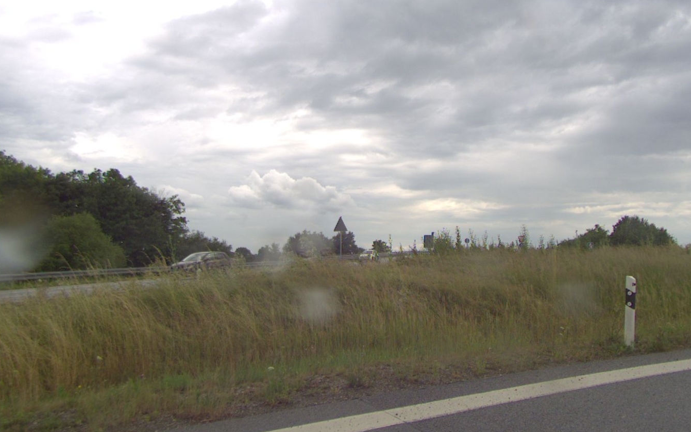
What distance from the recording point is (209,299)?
883 cm

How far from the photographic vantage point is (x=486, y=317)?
36.4 feet

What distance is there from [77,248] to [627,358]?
151 feet

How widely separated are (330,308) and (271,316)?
119 cm

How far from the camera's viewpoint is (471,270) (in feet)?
42.8

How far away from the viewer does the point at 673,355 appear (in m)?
6.64

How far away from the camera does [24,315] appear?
881cm

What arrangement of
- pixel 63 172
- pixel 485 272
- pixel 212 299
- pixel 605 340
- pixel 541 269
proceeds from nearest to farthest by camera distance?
pixel 605 340 < pixel 212 299 < pixel 485 272 < pixel 541 269 < pixel 63 172

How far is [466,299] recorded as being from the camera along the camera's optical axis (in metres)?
12.2

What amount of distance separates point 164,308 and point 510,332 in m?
6.34

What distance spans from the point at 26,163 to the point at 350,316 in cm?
7937

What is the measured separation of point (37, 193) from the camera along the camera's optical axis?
67666mm

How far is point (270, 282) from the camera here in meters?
11.1

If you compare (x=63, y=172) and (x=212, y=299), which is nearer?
(x=212, y=299)

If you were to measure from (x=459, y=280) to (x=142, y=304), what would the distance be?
24.6 feet

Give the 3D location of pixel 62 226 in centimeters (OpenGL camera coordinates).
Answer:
(-2454, -87, -4326)

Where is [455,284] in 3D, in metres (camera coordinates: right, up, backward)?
(2.69, -1.62, -12.40)

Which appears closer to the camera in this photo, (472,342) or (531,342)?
(531,342)

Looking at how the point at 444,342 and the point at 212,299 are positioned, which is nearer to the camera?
the point at 212,299

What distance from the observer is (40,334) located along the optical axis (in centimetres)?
734

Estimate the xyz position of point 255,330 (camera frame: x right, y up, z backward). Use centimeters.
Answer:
(-154, -189, -860)

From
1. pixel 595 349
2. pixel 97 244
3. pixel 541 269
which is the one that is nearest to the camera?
pixel 595 349

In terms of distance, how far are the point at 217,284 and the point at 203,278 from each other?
1.11ft
